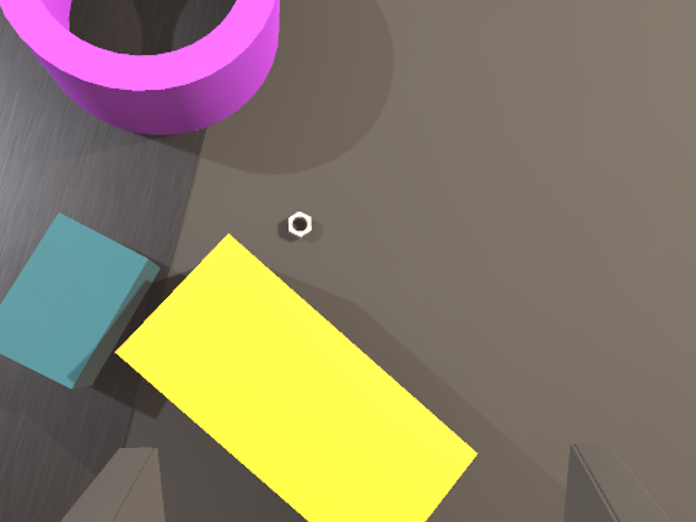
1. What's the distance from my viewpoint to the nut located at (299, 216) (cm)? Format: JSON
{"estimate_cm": 28.0}
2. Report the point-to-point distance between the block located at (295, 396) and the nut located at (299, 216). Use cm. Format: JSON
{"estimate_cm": 8.5}
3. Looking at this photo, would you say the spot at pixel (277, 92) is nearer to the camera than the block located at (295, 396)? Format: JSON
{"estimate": false}
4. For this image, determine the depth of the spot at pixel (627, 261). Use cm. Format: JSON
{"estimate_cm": 29.9}
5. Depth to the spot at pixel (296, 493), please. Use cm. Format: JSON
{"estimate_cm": 22.2}
